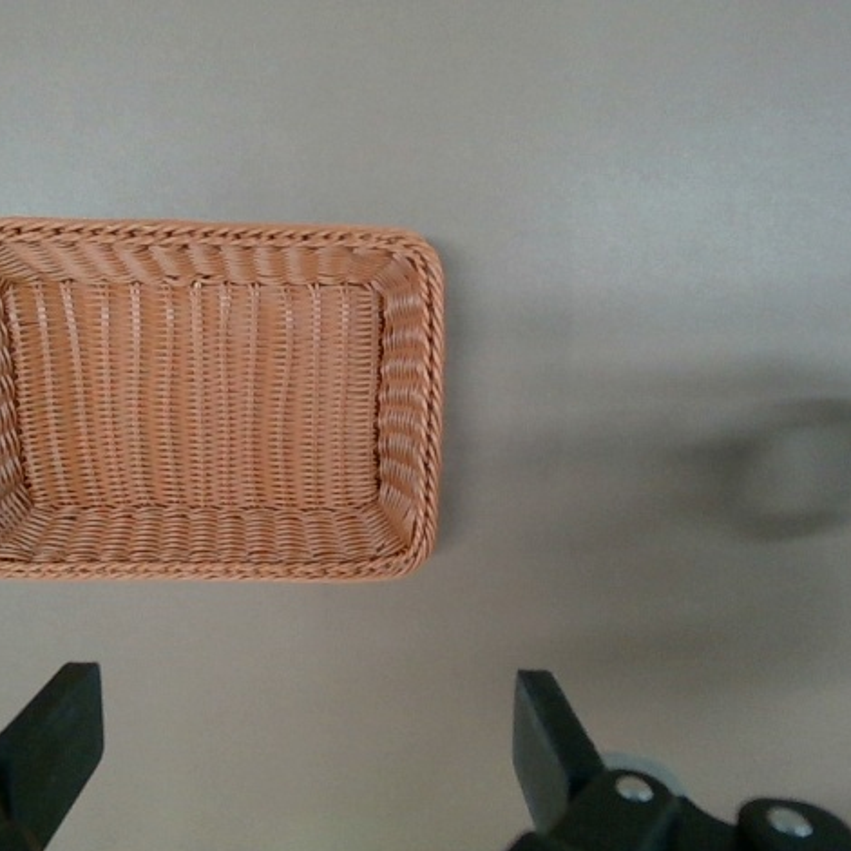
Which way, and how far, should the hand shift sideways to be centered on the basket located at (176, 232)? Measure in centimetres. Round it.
Around 10 cm to the left.
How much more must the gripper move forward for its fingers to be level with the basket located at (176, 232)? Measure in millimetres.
Around 306 mm forward.
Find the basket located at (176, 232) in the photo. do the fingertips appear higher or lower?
In the photo, the fingertips appear lower than the basket located at (176, 232).
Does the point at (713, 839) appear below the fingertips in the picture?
Yes.
